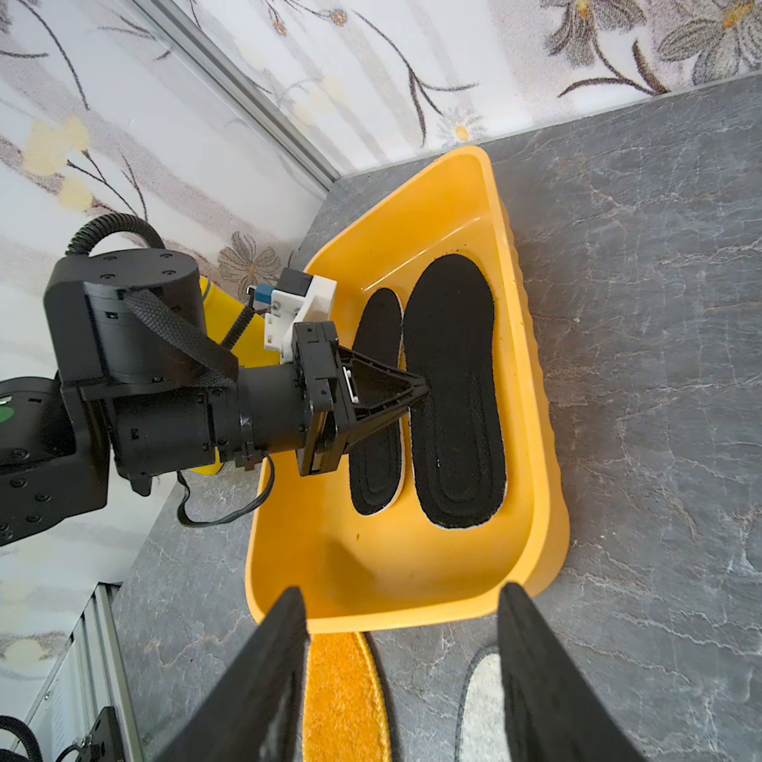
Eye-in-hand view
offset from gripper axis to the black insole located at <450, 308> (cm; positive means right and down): [4.8, 3.8]
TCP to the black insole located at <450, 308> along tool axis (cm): 30.7
